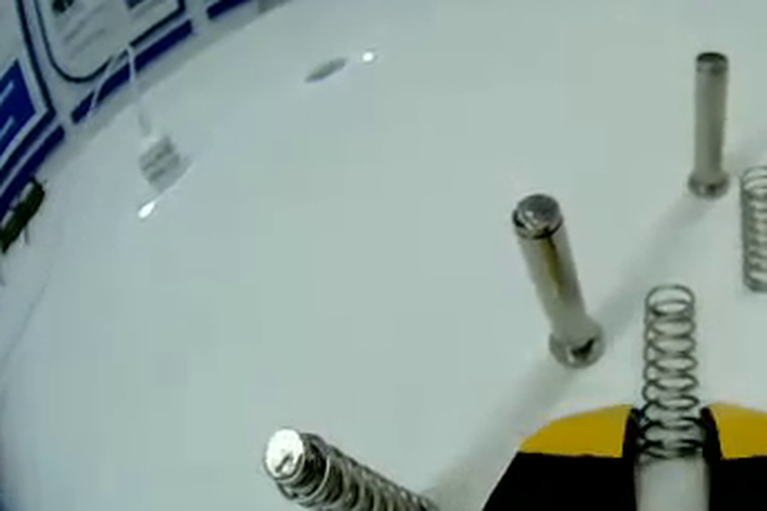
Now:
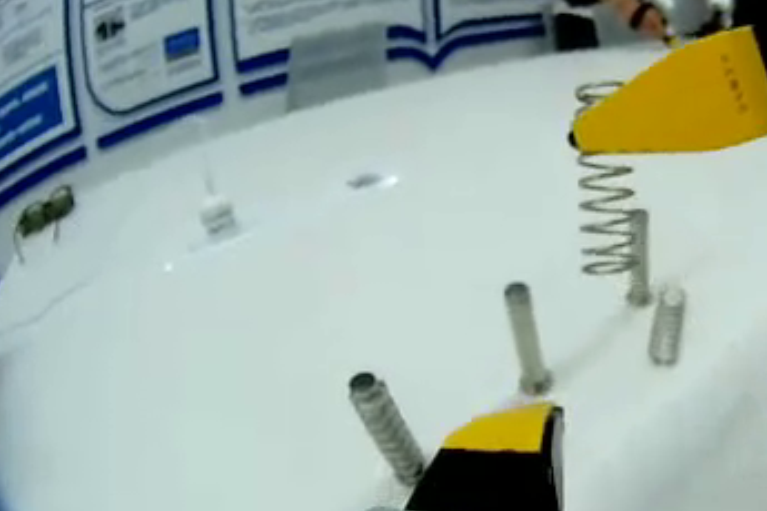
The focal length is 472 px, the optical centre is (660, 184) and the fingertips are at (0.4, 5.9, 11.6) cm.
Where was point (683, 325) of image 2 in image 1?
out of view
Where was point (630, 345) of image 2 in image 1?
[706, 255]
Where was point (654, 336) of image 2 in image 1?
[747, 249]
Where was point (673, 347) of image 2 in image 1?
out of view
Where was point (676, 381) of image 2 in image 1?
out of view
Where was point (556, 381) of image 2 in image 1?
[607, 335]
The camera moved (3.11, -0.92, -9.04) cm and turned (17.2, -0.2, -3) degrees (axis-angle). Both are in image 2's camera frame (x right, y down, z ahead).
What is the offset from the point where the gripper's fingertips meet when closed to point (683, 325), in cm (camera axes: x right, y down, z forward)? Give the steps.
Same point in image 1: out of view, so can't triangulate
Depth by eye ≈ 25.6 cm
Right of the camera ≈ 1.3 cm
Down from the camera ≈ 7.9 cm
From the fingertips = (right, down, depth) − fingertips = (1.3, 7.9, 25.6) − (0.4, 5.9, 11.6) = (0.9, 2.0, 14.0) cm
Between the fingers? no
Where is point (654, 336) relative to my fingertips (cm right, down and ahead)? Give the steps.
Same point in image 1: (747, 249)
Lens distortion: small
Corrected for the turn = (747, 249) rotated by (-17.2, 0.2, 3) degrees = (749, 410)
Shift in x = 749 − 654 = 95 px
Pixels from centre = 749 − 660 = 89 px
Depth = (focal length × move right − pixels from centre × move ahead) / shift = (472 × 3.11 − 89 × (-9.04)) / 95 = (1467.92 − (-804.56)) / 95 = 2272.48 / 95 = 23.9 cm
Right of the camera ≈ -0.3 cm
Down from the camera ≈ 8.0 cm
From the fingertips = (right, down, depth) − fingertips = (-0.3, 8.0, 23.9) − (0.4, 5.9, 11.6) = (-0.7, 2.1, 12.3) cm
Between the fingers? no
